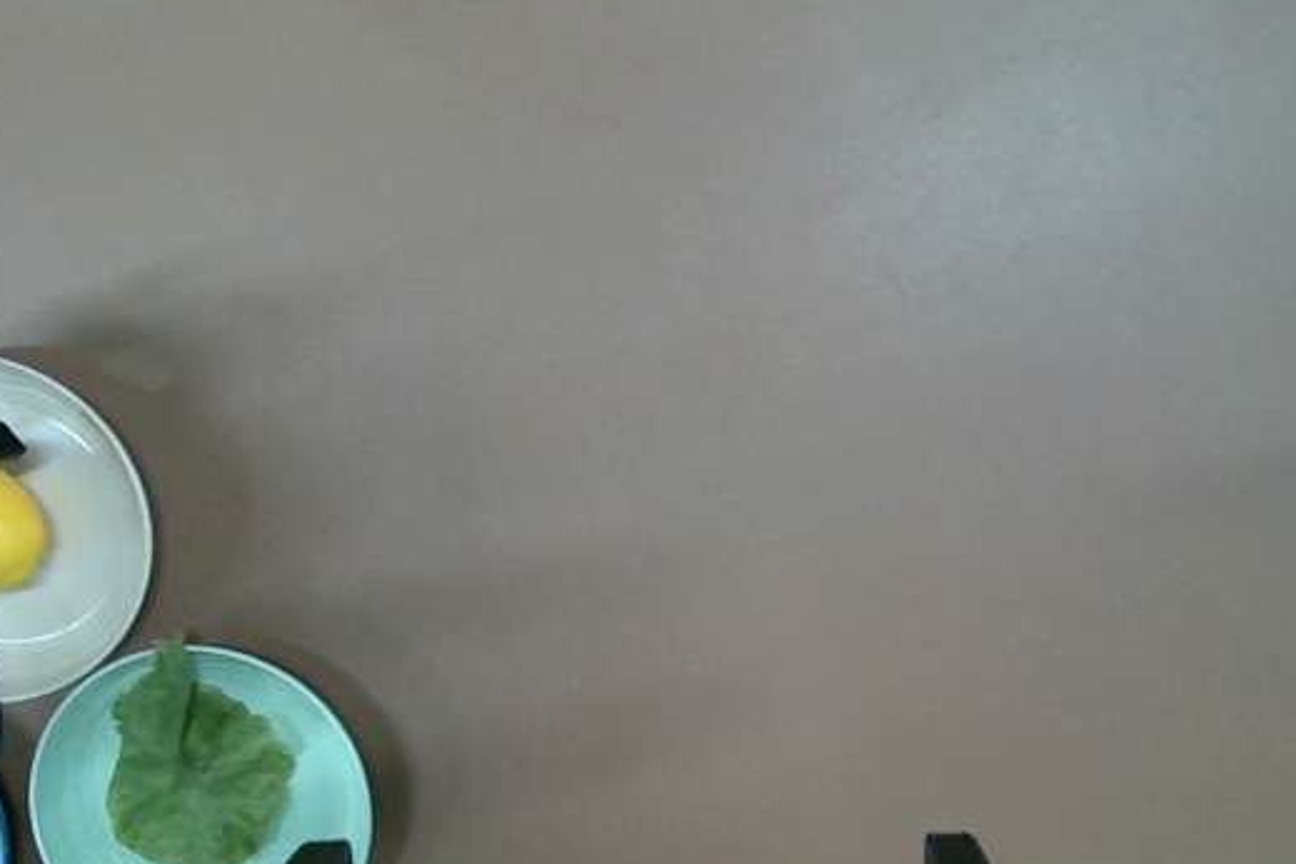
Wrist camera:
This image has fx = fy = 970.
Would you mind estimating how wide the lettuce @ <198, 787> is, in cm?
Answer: Probably around 11.6 centimeters.
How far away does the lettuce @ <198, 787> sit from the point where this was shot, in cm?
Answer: Its depth is about 56.2 centimeters.
